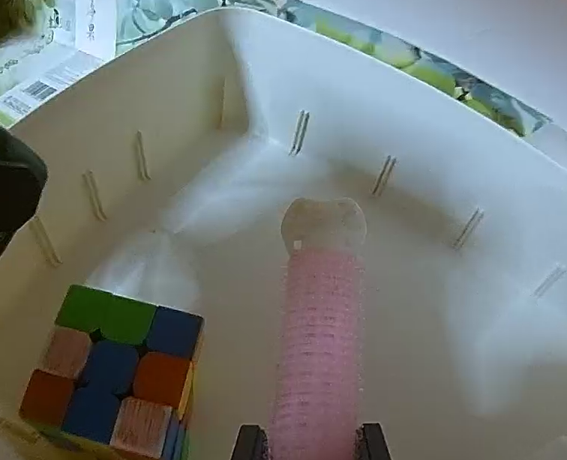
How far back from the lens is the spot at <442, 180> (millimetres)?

Looks like 249 mm.

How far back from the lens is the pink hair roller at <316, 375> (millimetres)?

Looks like 112 mm.

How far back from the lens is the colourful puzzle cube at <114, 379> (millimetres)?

Looks like 141 mm.

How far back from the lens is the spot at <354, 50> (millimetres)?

Looks like 233 mm.

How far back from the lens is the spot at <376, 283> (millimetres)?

Looks like 247 mm.

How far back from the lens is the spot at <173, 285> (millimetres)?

Looks like 231 mm.

